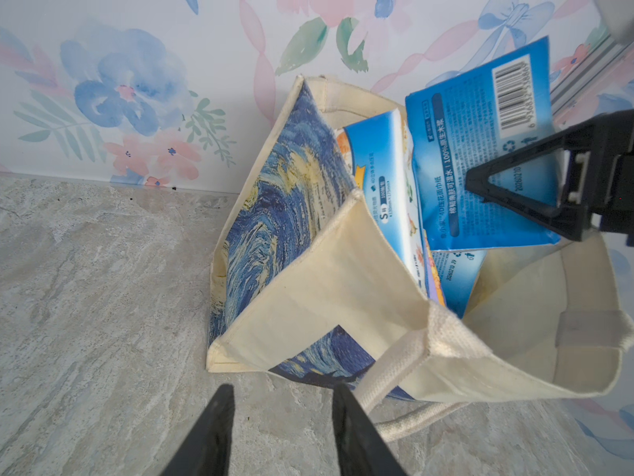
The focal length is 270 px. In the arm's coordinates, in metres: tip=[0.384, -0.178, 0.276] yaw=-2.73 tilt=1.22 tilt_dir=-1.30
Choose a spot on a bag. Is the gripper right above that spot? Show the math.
Bag: pixel (319, 306)
Spot straight below the gripper: (199, 460)
Offset right in the image ≈ 0.046 m
Offset up in the image ≈ 0.067 m
Image right, in the arm's axes = (cos(yaw), sin(yaw)) = (cos(-2.73), sin(-2.73)) = (-0.916, -0.400)
Image up, in the arm's axes = (-sin(yaw), cos(yaw)) = (0.400, -0.916)
Move = offset right × image right + offset up × image up = 0.046 × (-0.916, -0.400) + 0.067 × (0.400, -0.916) = (-0.015, -0.080) m
Target = tip + move = (0.384, -0.178) + (-0.015, -0.080) = (0.369, -0.258) m
Length of the move = √((-0.015)² + (-0.080)²) = 0.081 m
Lined up (within 0.02 m)? 0.081 ≥ 0.02, so no
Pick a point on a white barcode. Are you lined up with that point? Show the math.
White barcode: pixel (512, 78)
Spot straight below the gripper: (199, 460)
Offset right in the image ≈ 0.137 m
Offset up in the image ≈ 0.176 m
Image right, in the arm's axes = (cos(yaw), sin(yaw)) = (cos(-2.73), sin(-2.73)) = (-0.916, -0.400)
Image up, in the arm's axes = (-sin(yaw), cos(yaw)) = (0.400, -0.916)
Move = offset right × image right + offset up × image up = 0.137 × (-0.916, -0.400) + 0.176 × (0.400, -0.916) = (-0.055, -0.216) m
Target = tip + move = (0.384, -0.178) + (-0.055, -0.216) = (0.329, -0.394) m
Length of the move = √((-0.055)² + (-0.216)²) = 0.223 m
Lined up (within 0.02 m)? 0.223 ≥ 0.02, so no
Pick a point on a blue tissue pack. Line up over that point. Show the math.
Blue tissue pack: pixel (481, 114)
Spot straight below the gripper: (199, 460)
Offset right in the image ≈ 0.134 m
Offset up in the image ≈ 0.173 m
Image right, in the arm's axes = (cos(yaw), sin(yaw)) = (cos(-2.73), sin(-2.73)) = (-0.916, -0.400)
Image up, in the arm's axes = (-sin(yaw), cos(yaw)) = (0.400, -0.916)
Move = offset right × image right + offset up × image up = 0.134 × (-0.916, -0.400) + 0.173 × (0.400, -0.916) = (-0.054, -0.212) m
Target = tip + move = (0.384, -0.178) + (-0.054, -0.212) = (0.330, -0.390) m
Length of the move = √((-0.054)² + (-0.212)²) = 0.219 m
Lined up already (within 0.02 m)? 0.219 ≥ 0.02, so no
